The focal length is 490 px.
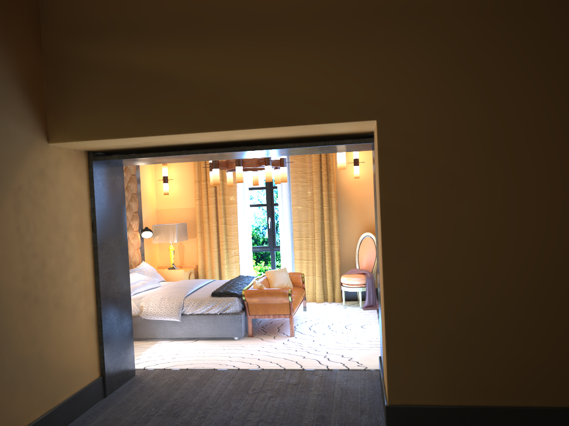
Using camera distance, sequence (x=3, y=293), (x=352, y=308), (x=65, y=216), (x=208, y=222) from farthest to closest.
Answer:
(x=208, y=222), (x=352, y=308), (x=65, y=216), (x=3, y=293)

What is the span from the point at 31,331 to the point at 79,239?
2.97 feet

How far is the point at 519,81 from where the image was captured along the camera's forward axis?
3.27 m

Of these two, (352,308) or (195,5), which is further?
(352,308)

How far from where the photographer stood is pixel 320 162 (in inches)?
320

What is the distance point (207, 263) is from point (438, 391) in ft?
18.2

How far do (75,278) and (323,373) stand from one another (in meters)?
2.43

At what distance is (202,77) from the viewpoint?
3.59m

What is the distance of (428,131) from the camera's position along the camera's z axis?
3.37 meters

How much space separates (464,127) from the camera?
10.9 feet

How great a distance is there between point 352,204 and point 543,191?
498cm

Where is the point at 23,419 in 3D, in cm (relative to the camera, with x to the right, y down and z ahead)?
(-179, 135, 339)

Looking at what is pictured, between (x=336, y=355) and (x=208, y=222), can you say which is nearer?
(x=336, y=355)

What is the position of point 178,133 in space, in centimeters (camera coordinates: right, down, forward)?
(-78, -66, 363)

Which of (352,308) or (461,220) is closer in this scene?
(461,220)

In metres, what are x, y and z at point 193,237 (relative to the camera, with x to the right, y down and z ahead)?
(-1.60, 0.25, 8.66)

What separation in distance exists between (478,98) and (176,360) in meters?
3.97

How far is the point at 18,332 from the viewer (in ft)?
11.1

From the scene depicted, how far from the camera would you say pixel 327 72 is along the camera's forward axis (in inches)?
136

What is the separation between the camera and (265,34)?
3.51 meters

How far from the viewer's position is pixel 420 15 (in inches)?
132

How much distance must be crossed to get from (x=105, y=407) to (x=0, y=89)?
2.64m

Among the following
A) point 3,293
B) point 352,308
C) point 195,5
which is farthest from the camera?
point 352,308
